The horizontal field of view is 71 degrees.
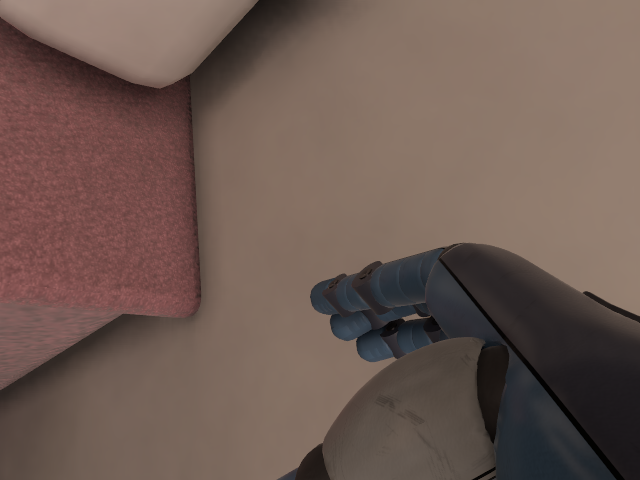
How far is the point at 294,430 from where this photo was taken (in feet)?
1.122

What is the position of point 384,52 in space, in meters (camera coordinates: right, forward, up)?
(0.050, 0.354, 0.147)

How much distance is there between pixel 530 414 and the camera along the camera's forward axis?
63mm

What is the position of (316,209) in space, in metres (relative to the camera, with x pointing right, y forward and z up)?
(-0.003, 0.373, 0.025)

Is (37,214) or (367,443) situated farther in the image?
(37,214)

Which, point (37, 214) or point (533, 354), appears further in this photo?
point (37, 214)

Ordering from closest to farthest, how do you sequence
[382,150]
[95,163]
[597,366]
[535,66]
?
[597,366]
[535,66]
[382,150]
[95,163]

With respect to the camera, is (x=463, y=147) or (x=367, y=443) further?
(x=463, y=147)

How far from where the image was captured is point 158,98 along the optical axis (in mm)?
526

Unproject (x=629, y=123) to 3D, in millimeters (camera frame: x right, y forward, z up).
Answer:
(156, 228, 59)

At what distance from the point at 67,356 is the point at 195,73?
1.513 ft

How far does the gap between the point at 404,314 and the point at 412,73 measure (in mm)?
222

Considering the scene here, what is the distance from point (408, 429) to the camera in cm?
7.5

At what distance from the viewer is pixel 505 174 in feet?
0.877

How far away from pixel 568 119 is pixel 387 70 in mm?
146

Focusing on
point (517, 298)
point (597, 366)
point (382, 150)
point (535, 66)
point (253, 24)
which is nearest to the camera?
point (597, 366)

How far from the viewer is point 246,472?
36.9 centimetres

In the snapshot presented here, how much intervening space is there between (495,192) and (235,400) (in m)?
0.276

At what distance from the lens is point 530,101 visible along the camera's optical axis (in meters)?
0.266

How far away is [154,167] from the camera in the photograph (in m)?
0.482

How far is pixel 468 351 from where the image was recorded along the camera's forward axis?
0.078m

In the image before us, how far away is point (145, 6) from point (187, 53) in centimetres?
6.3

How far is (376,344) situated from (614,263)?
130 millimetres
